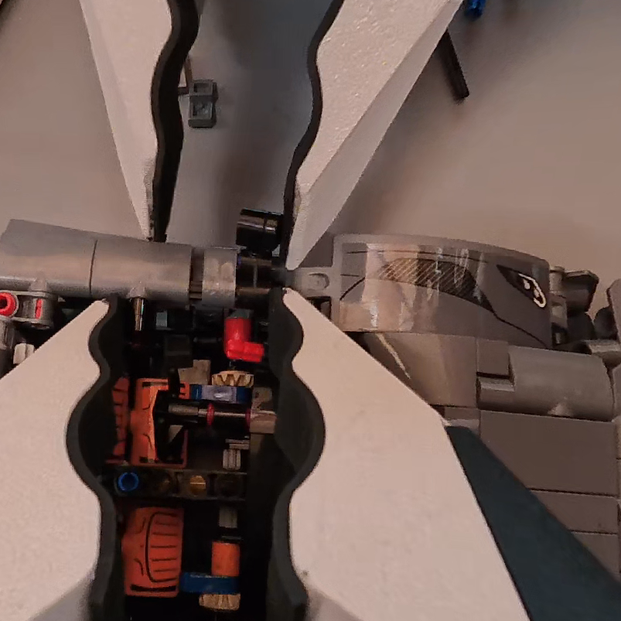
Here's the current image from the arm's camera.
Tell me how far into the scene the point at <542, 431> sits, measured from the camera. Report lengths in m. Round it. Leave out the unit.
0.15
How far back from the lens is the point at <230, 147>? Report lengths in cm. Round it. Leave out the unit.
21
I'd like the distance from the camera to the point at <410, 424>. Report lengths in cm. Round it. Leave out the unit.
10
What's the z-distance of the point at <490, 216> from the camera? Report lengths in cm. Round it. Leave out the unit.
22
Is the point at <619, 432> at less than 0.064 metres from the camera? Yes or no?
no
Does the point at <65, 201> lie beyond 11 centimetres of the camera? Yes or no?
yes
